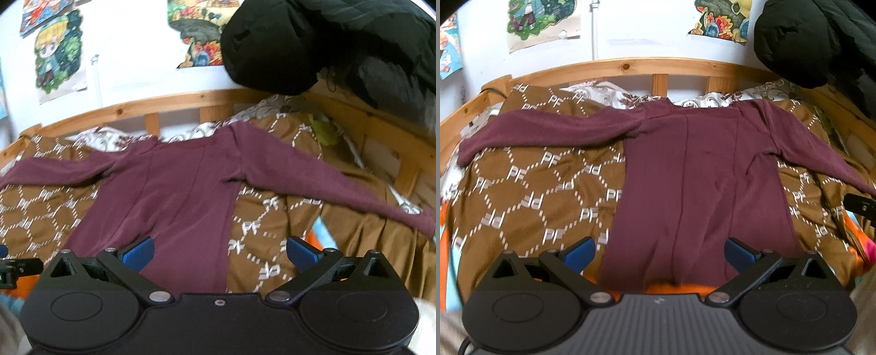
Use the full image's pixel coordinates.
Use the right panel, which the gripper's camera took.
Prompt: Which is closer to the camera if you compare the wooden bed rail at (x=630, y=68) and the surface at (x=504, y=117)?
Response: surface at (x=504, y=117)

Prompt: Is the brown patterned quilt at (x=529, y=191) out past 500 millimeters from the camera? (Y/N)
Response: N

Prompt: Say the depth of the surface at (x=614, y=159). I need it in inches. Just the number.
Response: 16.5

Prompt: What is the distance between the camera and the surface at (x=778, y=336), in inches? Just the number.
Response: 1.4

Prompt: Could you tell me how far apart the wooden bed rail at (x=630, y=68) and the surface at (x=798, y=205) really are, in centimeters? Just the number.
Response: 57.3

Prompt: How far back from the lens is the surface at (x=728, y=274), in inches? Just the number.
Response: 10.0

